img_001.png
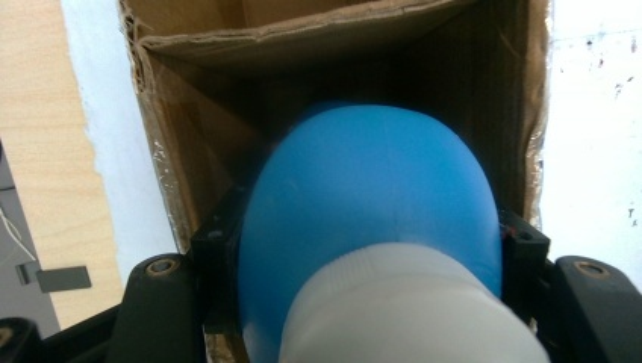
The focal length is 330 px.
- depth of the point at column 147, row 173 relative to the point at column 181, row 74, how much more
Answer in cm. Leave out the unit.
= 16.2
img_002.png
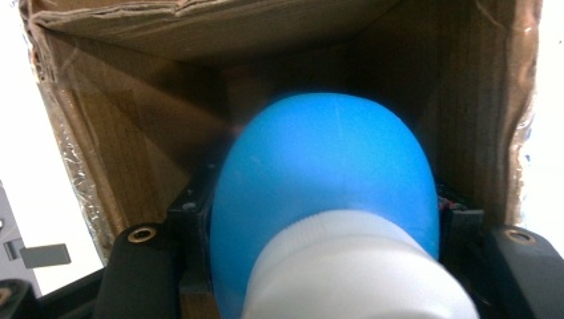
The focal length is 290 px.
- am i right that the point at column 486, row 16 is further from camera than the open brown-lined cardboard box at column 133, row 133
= no
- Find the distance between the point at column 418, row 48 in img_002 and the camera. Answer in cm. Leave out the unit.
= 9.5
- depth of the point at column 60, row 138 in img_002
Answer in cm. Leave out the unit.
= 6.3
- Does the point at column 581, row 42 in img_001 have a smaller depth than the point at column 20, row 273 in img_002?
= yes
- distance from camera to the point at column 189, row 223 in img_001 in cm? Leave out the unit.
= 7.5
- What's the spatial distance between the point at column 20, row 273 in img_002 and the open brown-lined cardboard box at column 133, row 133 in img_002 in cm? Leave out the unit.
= 31.9
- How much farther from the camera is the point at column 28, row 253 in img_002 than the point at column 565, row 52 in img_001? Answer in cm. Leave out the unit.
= 4.5
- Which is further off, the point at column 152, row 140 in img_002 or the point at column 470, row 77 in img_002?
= point at column 152, row 140 in img_002
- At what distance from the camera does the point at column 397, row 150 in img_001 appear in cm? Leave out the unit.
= 7.2
